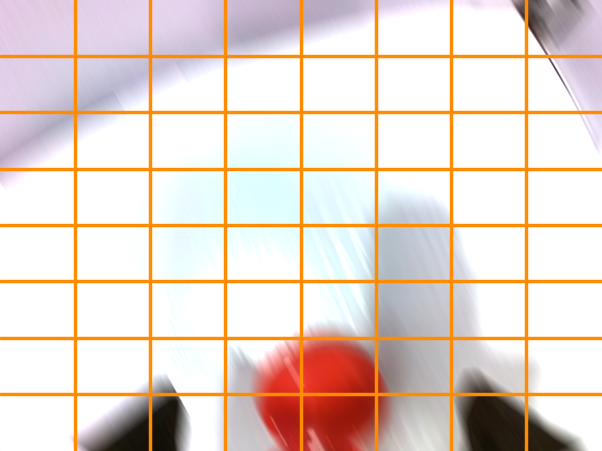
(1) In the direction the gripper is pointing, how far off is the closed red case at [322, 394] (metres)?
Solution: 0.017 m
